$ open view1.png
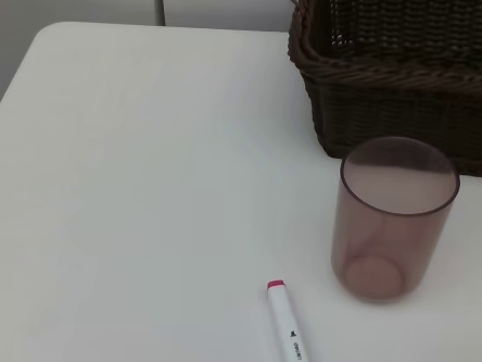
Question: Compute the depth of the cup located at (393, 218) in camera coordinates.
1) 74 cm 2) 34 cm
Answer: 2)

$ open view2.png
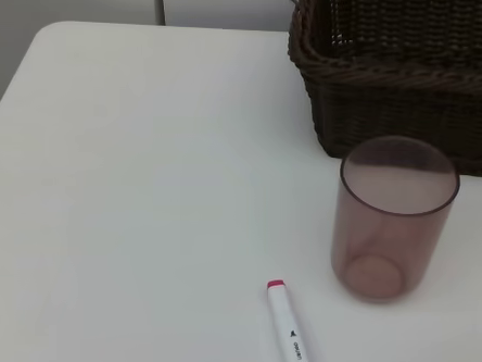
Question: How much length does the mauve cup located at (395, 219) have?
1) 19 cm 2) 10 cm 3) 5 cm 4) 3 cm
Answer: 2)

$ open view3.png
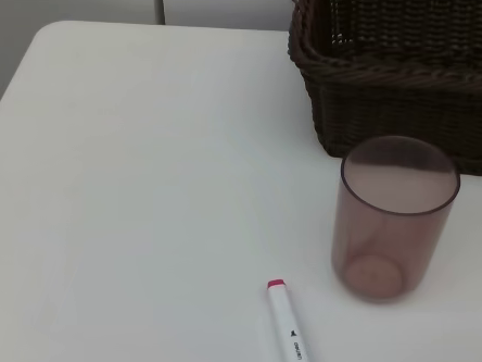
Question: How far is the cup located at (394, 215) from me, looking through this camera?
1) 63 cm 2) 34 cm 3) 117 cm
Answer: 2)

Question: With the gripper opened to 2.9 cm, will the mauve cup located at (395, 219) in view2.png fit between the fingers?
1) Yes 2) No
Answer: 2)

